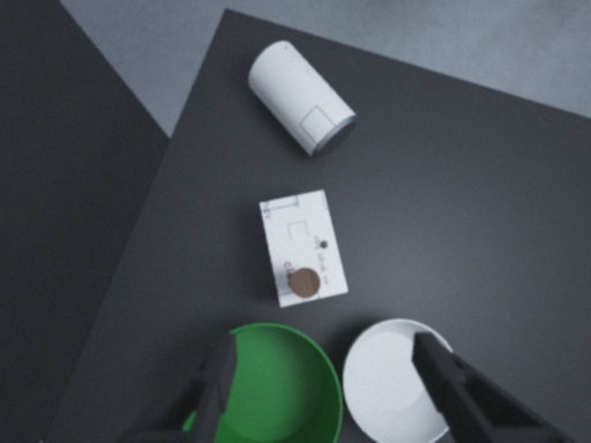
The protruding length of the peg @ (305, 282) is 4.7 centimeters.
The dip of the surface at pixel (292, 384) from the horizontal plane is 0°.
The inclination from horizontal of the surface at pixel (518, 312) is 0°.
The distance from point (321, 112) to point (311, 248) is 14.0 centimeters.
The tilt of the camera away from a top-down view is 11°.
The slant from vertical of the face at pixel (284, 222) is 90°.
